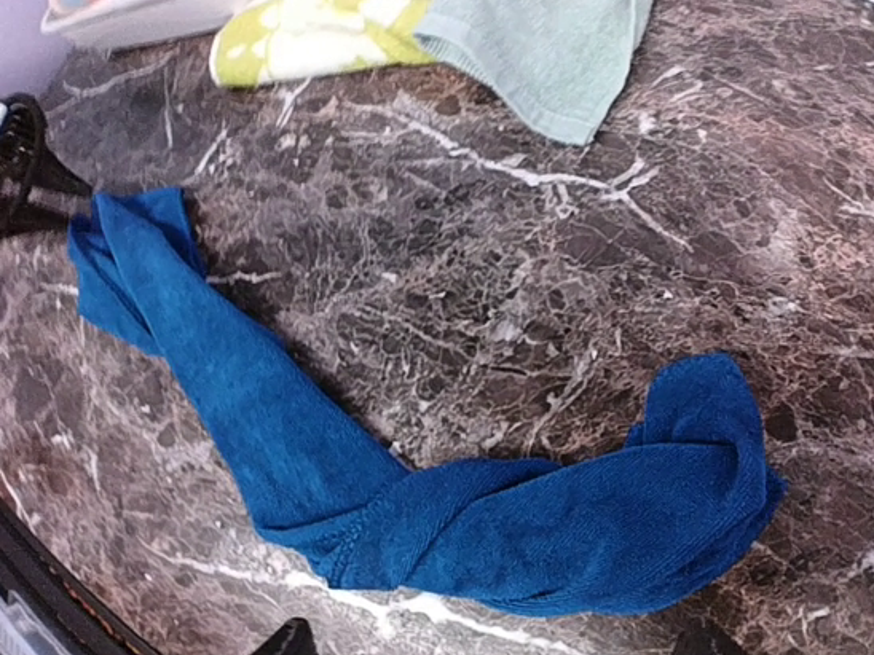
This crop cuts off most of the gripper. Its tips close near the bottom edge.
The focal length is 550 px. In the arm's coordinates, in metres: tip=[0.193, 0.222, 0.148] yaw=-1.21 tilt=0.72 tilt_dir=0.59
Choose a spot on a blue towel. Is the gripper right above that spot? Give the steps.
Blue towel: pixel (618, 533)
Going straight down, the gripper lands at: (552, 581)
Offset right in the image ≈ 0.024 m
Offset up in the image ≈ 0.019 m
Image right, in the arm's axes = (cos(yaw), sin(yaw)) = (cos(-1.21), sin(-1.21)) = (0.353, -0.936)
Image up, in the arm's axes = (-sin(yaw), cos(yaw)) = (0.936, 0.353)
Move = offset right × image right + offset up × image up = 0.024 × (0.353, -0.936) + 0.019 × (0.936, 0.353) = (0.026, -0.016) m
Target = tip + move = (0.193, 0.222) + (0.026, -0.016) = (0.219, 0.206) m
Length of the move = √(0.026² + (-0.016)²) = 0.031 m
Lined up (within 0.02 m)? 0.031 ≥ 0.02, so no
